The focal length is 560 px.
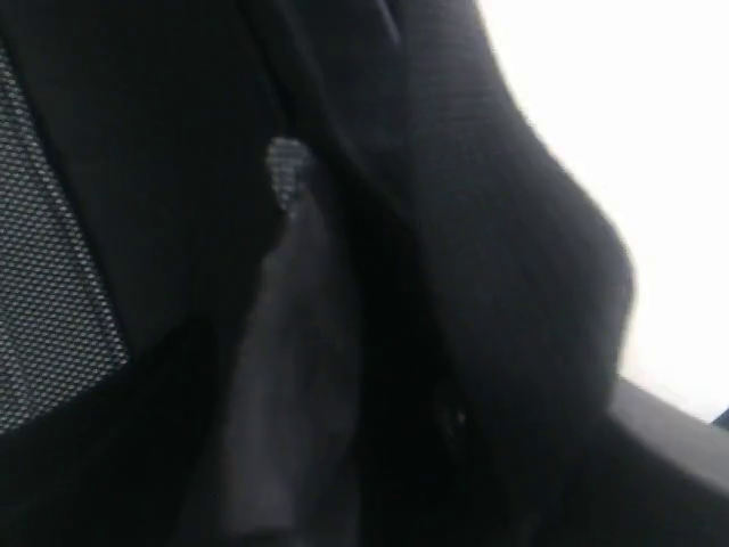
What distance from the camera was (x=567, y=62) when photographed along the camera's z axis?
0.223 meters

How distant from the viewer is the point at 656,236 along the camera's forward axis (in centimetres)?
24.0

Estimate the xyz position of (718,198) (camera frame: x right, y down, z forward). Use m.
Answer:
(0.153, -0.021, 0.245)

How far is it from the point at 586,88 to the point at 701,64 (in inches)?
2.15

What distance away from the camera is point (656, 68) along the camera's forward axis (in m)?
0.233

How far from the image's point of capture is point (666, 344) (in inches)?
9.72

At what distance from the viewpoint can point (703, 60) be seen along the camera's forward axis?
23.7 cm

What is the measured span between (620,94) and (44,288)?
0.738 ft

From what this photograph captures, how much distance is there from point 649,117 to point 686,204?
0.134 feet

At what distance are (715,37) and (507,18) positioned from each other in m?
0.096

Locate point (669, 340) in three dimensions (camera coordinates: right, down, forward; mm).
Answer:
(134, 40, 247)

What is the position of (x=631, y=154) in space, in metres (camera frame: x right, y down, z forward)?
(0.111, -0.038, 0.233)

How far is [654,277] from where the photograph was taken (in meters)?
0.242

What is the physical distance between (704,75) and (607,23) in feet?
0.167

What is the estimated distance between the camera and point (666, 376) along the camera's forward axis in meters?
0.249

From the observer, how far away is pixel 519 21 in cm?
21.6

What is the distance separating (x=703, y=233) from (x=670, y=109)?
0.055 m

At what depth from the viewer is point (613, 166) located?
0.232 metres
